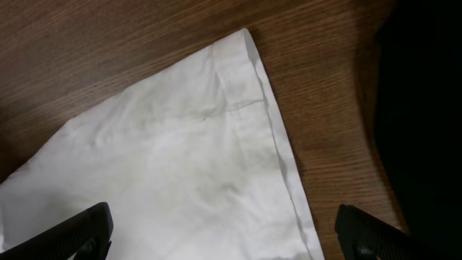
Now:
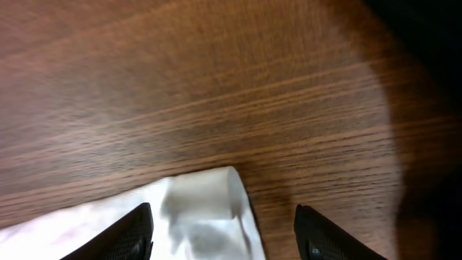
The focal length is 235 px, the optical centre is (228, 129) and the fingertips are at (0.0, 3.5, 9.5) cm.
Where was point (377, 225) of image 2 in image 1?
[342, 60]
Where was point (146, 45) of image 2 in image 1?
out of view
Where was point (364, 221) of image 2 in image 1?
[334, 58]
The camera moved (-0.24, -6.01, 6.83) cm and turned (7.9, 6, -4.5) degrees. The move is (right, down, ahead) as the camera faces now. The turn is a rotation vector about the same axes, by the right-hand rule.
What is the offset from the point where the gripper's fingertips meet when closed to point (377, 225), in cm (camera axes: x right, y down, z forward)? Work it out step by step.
Same point in image 1: (342, 60)
Lens distortion: small
Corrected for the turn = (342, 60) rotated by (-7.9, -6, 4.5) degrees = (314, 104)
Disparity in y = 104 - 225 = -121 px
Pixels from centre = 104 - 129 = -25 px
Depth = (focal length * move down - pixels from centre * move ahead) / disparity = (235 * (-6.01) - (-25) * 6.83) / (-121) = (-1412.35 - (-170.75)) / (-121) = -1241.6 / (-121) = 10.3 cm
Right of the camera = (x - centre x) * depth / focal length = (377 - 228) * 10.3 / 235 = 6.5 cm
Down from the camera = (y - centre y) * depth / focal length = (225 - 129) * 10.3 / 235 = 4.2 cm
From the fingertips = (right, down, depth) - fingertips = (6.5, 4.2, 10.3) - (0.0, 3.5, 9.5) = (6.5, 0.7, 0.8) cm
Between the fingers? no
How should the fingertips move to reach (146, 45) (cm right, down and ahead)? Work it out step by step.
Same point in image 1: out of view, so can't triangulate
Depth by eye: about 10.6 cm
Right of the camera = (x - centre x) * depth / focal length = (146 - 228) * 10.6 / 235 = -3.7 cm
Down from the camera = (y - centre y) * depth / focal length = (45 - 129) * 10.6 / 235 = -3.8 cm
From the fingertips = (right, down, depth) - fingertips = (-3.7, -3.8, 10.6) - (0.0, 3.5, 9.5) = (-3.7, -7.3, 1.1) cm
Between the fingers? no
